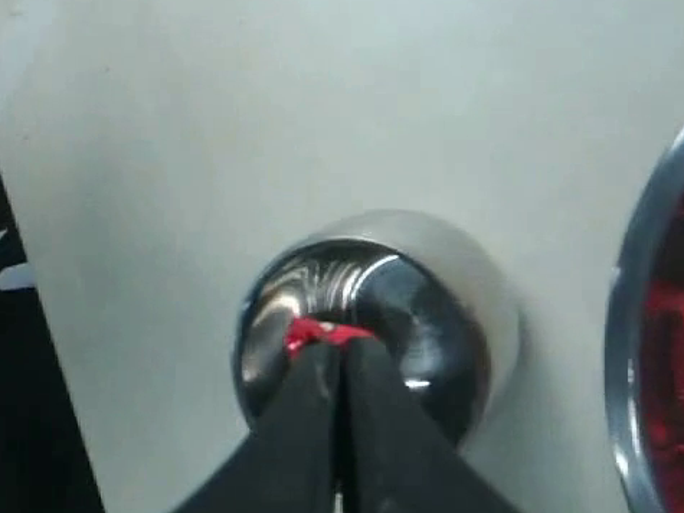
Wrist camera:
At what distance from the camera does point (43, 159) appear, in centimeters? 30 cm
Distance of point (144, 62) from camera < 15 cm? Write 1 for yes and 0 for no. 0
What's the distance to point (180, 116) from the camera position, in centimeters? 28 cm
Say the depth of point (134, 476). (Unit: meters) 0.30 m
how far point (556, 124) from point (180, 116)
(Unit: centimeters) 14 cm
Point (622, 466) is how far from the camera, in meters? 0.20 m
